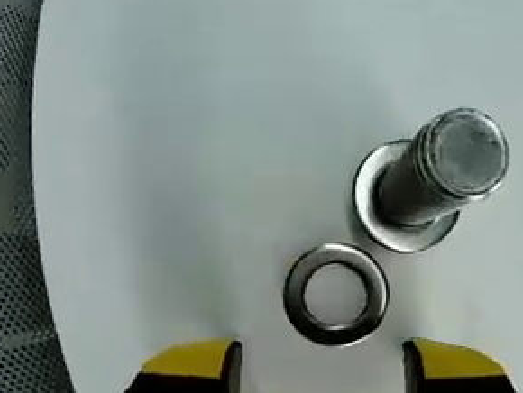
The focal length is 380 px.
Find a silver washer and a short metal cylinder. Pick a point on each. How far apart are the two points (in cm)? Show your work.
Silver washer: at (329, 255), depth ~ 12.0 cm
Short metal cylinder: at (453, 164), depth ~ 6.9 cm
Offset across the image ~ 3.4 cm
Depth offset = 12.0 - 6.9 = 5.1 cm
Total distance = sqrt(offset across the image**2 + depth offset**2) = sqrt(3.4**2 + 5.1**2) = 6.1 cm
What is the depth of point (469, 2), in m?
0.144
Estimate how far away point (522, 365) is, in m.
0.111
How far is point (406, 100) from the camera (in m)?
0.134
